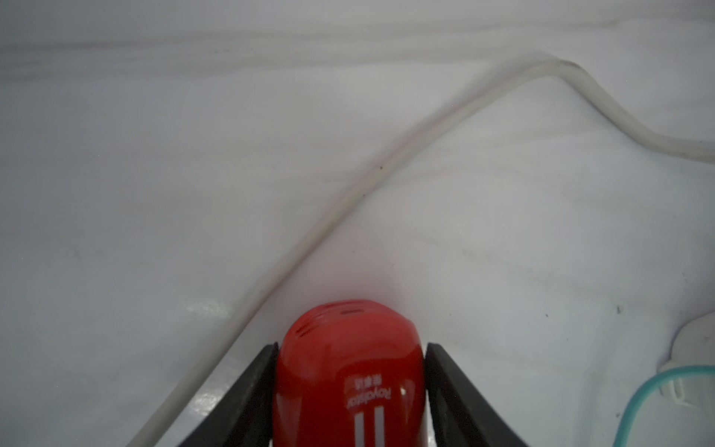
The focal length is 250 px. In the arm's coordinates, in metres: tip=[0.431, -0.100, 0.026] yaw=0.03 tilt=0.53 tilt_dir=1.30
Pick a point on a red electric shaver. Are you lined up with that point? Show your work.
Red electric shaver: pixel (348, 379)
Spot straight below the gripper: (354, 359)
Offset right in the image ≈ -0.006 m
Offset up in the image ≈ 0.008 m, ignoring height (the point only appears below the landing spot because of the viewpoint)
Image right, in the arm's axes = (cos(yaw), sin(yaw)) = (cos(0.03), sin(0.03)) = (1.000, 0.030)
Image up, in the arm's axes = (-sin(yaw), cos(yaw)) = (-0.030, 1.000)
Move = offset right × image right + offset up × image up = -0.006 × (1.000, 0.030) + 0.008 × (-0.030, 1.000) = (-0.006, 0.008) m
Target = tip + move = (0.431, -0.100) + (-0.006, 0.008) = (0.425, -0.092) m
Distance to move = √((-0.006)² + 0.008²) = 0.010 m
Lined up (within 0.02 m)? 0.010 < 0.02, so yes
